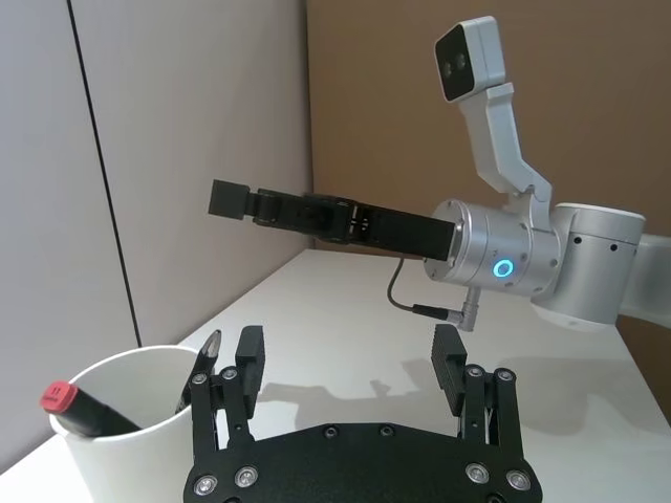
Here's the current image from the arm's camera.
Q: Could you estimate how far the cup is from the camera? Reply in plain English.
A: Maybe 8.5 inches.
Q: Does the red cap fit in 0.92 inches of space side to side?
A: yes
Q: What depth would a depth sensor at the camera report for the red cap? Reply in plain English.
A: Depth: 7.2 inches.
